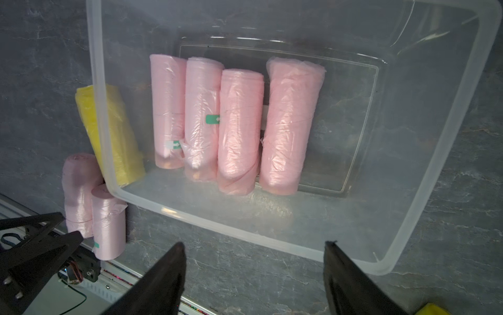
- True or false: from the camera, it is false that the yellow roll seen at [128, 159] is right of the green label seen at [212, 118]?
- true
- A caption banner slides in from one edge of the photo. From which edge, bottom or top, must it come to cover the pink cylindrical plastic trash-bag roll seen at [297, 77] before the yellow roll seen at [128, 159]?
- top
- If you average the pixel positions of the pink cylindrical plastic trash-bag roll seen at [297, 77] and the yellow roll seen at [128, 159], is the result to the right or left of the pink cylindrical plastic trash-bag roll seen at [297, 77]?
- left
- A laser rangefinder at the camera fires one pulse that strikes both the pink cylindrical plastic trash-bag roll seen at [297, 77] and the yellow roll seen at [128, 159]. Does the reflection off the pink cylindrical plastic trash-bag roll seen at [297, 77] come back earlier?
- yes
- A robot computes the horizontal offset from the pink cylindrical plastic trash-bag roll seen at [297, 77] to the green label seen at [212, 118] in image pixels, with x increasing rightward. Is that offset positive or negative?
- negative
